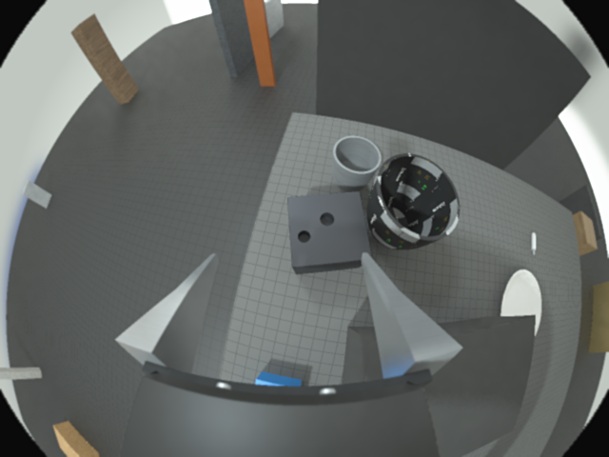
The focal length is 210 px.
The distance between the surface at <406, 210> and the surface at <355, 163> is 9.9 cm.
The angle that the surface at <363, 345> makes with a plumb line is 0°.
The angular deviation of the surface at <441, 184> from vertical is 1°.
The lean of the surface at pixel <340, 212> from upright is 90°.
